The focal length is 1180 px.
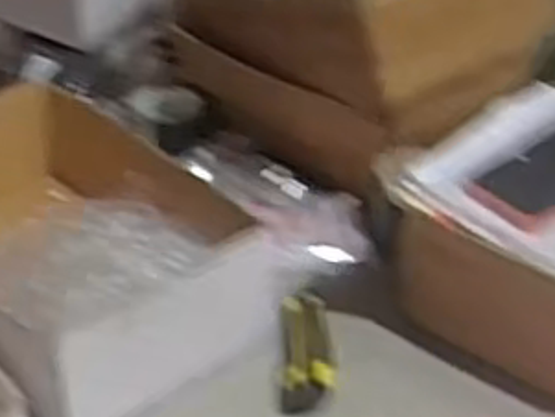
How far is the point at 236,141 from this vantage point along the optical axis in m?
1.300

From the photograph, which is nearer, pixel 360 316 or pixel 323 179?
pixel 360 316

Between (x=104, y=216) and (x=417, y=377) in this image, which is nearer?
(x=417, y=377)

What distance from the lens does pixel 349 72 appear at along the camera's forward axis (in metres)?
1.054

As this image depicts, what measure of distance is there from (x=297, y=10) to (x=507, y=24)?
189mm

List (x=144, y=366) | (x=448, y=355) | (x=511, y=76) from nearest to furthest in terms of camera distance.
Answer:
1. (x=144, y=366)
2. (x=448, y=355)
3. (x=511, y=76)

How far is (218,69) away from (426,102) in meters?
0.230

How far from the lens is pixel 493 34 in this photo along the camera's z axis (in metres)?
1.062

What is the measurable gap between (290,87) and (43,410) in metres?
0.428

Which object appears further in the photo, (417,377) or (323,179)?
(323,179)

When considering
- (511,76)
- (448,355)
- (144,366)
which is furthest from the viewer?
(511,76)

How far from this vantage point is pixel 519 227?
2.934ft

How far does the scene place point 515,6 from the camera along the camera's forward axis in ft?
3.454

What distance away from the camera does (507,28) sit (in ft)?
3.497

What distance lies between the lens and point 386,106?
1.045 meters

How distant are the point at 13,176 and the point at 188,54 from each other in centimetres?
25.0

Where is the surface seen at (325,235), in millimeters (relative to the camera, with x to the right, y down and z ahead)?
(43, 24, 1058)

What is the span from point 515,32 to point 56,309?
48.2 cm

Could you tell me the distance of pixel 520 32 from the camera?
107.6 centimetres

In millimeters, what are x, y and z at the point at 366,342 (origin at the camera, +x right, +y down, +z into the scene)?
(70, 106, 934)

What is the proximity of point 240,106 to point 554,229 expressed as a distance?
1.331ft

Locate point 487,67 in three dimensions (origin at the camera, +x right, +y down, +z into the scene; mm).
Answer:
(191, -129, 1088)

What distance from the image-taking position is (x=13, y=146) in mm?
1065
